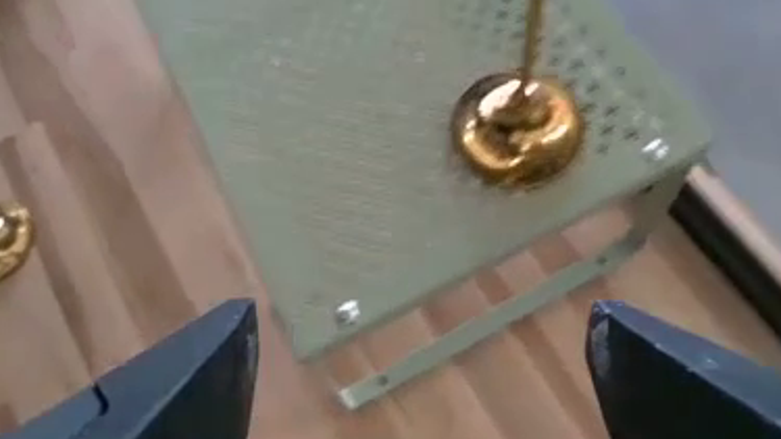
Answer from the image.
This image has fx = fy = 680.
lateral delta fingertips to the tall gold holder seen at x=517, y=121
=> 6.0 cm to the right
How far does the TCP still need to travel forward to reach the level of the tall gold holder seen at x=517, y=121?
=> 22.7 cm
